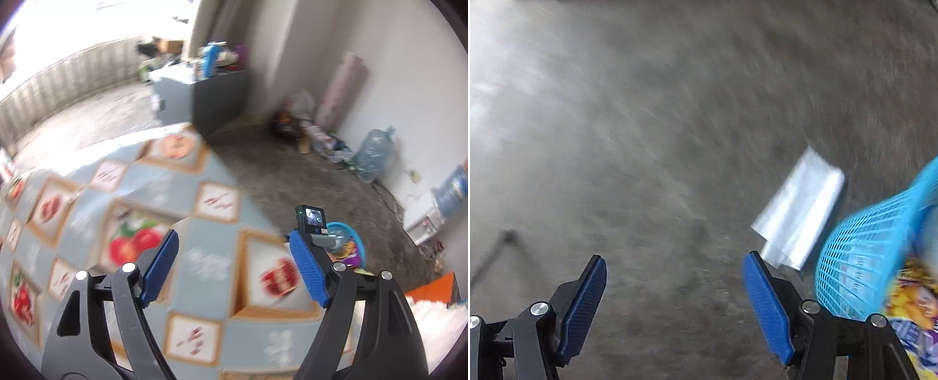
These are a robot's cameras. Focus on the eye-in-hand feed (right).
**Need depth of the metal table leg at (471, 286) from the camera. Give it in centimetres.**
approx. 33.3 cm

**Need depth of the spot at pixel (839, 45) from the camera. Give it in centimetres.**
approx. 34.2 cm

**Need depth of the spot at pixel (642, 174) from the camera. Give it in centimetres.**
approx. 34.0 cm

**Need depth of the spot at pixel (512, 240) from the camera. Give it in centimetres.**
approx. 34.3 cm

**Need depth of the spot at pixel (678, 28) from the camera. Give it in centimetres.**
approx. 37.1 cm

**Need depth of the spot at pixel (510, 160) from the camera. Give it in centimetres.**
approx. 36.7 cm

